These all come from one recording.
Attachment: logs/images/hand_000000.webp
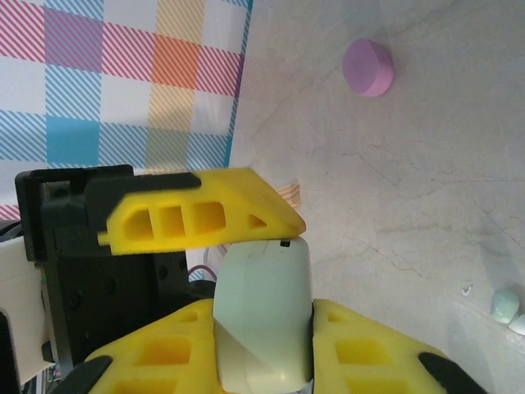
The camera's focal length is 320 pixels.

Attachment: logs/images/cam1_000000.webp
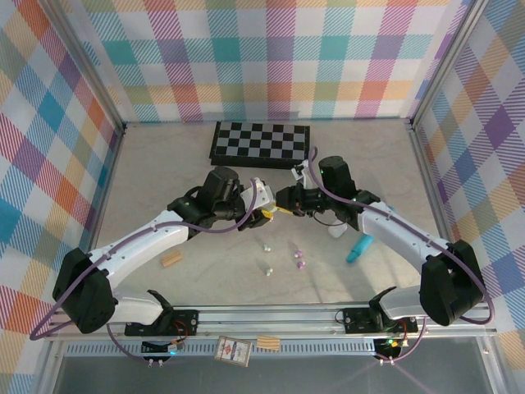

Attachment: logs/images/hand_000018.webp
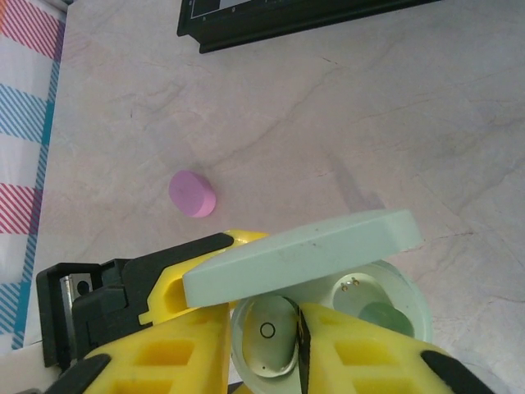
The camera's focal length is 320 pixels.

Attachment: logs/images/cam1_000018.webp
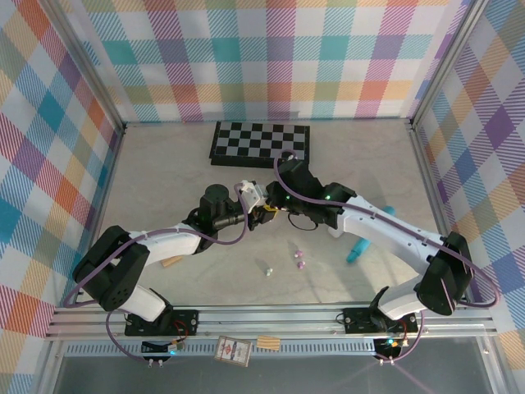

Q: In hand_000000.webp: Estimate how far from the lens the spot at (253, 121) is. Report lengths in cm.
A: 57.9 cm
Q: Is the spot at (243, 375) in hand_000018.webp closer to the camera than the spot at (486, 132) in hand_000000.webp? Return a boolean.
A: True
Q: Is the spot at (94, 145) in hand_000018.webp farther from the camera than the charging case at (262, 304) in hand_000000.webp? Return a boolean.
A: True
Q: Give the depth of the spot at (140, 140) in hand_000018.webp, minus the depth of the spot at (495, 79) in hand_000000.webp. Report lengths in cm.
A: 22.0 cm
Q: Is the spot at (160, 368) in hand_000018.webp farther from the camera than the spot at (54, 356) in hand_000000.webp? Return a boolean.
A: False
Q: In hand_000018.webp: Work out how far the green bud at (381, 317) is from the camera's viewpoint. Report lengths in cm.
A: 9.5 cm
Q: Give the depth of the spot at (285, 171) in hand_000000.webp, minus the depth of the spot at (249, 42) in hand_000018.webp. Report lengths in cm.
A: 10.6 cm
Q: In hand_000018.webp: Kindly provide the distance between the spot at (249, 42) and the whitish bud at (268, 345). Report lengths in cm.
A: 35.2 cm
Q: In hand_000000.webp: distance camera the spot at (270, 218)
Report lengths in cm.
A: 10.0 cm
